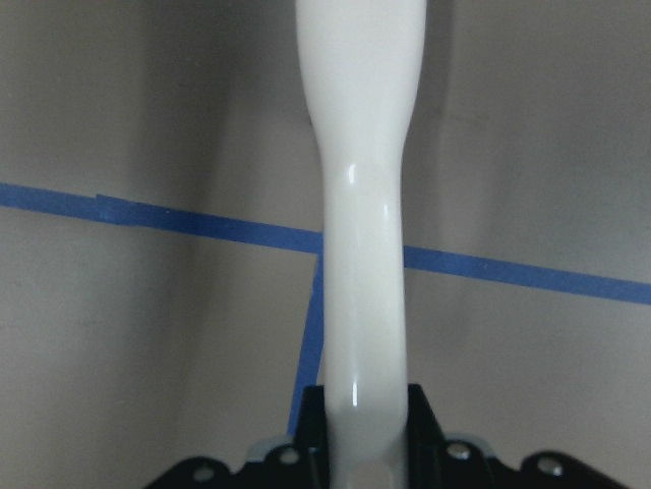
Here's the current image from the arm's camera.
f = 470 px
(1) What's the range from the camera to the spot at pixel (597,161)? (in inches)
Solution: 8.2 inches
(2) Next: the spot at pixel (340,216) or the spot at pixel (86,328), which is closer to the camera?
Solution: the spot at pixel (340,216)
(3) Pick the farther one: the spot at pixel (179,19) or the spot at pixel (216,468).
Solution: the spot at pixel (179,19)
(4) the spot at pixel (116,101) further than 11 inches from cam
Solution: no
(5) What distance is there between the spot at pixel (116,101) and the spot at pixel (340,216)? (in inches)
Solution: 4.8 inches
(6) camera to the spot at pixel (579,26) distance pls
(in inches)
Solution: 7.7 inches
